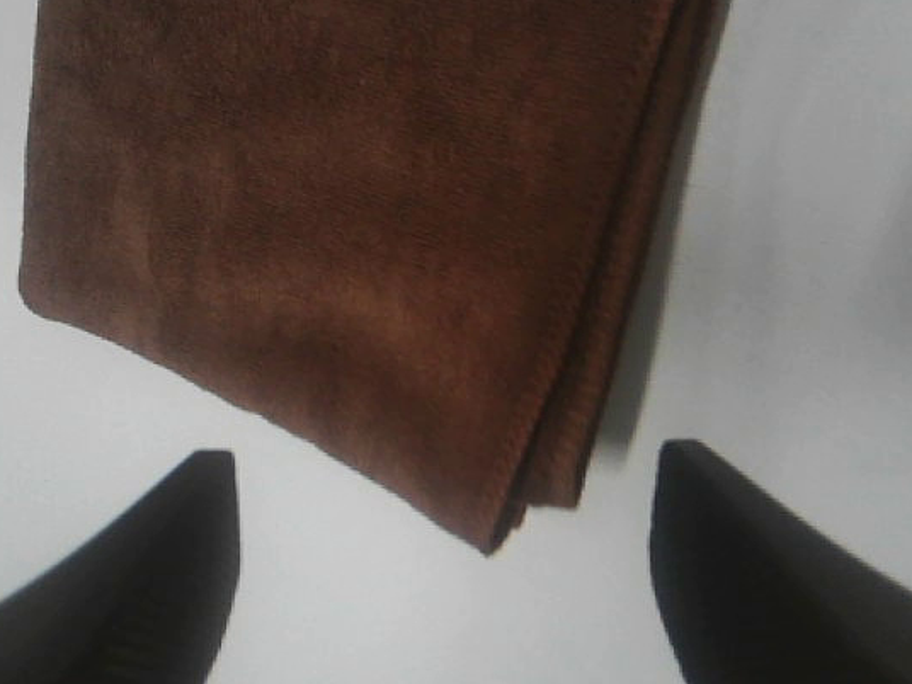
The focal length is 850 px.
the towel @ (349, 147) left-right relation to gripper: left
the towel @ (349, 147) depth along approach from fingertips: 4.3 inches
